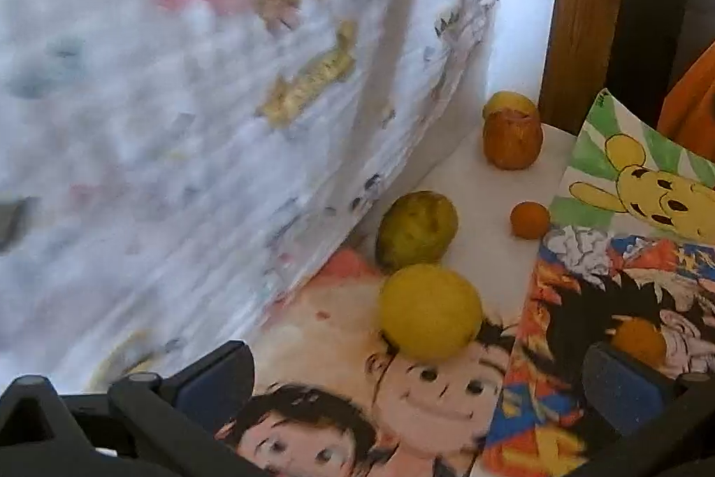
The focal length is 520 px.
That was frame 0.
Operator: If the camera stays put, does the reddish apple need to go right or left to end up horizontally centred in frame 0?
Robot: left
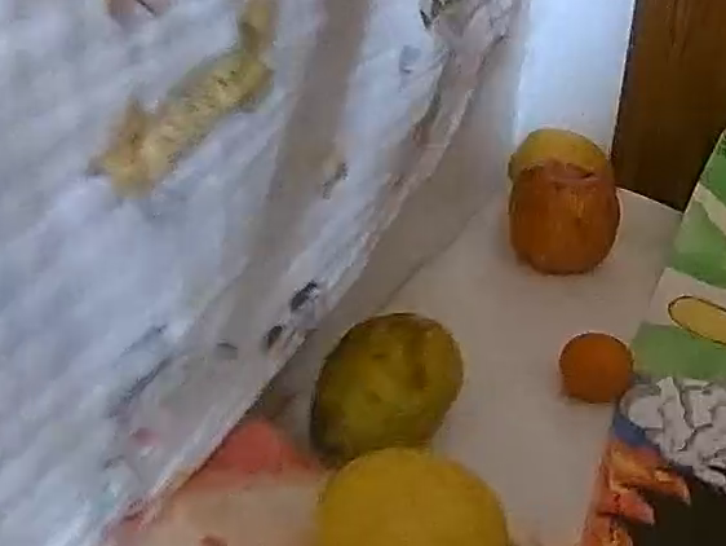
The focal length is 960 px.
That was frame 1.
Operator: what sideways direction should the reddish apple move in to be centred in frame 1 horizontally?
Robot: left
